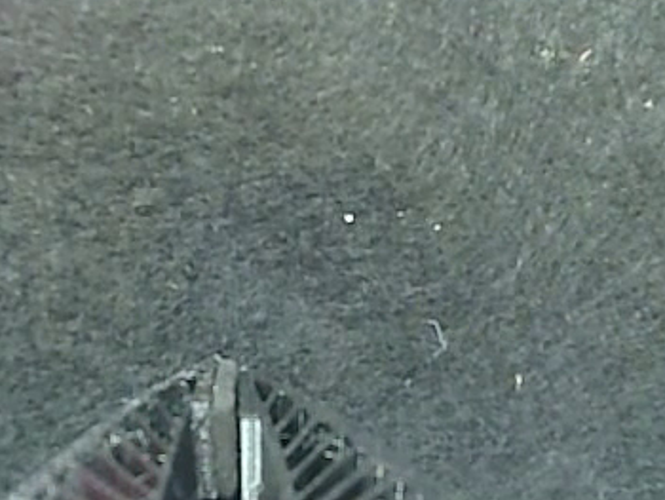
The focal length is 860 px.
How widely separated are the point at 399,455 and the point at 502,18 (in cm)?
6.5

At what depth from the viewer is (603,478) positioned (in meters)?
0.13

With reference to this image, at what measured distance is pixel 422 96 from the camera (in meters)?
0.12

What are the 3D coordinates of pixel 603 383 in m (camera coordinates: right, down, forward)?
(0.040, 0.020, 0.131)

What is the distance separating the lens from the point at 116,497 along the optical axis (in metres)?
0.10

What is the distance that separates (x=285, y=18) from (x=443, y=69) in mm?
23

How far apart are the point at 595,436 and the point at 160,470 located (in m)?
0.07

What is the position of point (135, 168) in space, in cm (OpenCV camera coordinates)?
(-2.7, -1.1, 11.9)

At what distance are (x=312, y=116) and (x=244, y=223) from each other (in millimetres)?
18

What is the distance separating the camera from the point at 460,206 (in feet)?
0.41

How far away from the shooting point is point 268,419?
112 millimetres

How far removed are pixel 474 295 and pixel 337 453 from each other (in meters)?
0.04

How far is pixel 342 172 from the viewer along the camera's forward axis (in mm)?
123

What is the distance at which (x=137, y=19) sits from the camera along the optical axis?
0.12 metres

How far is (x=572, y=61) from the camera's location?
0.409ft

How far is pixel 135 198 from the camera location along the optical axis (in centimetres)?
11.9

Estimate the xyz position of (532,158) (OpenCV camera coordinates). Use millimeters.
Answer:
(29, -13, 126)

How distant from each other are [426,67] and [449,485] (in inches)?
2.41
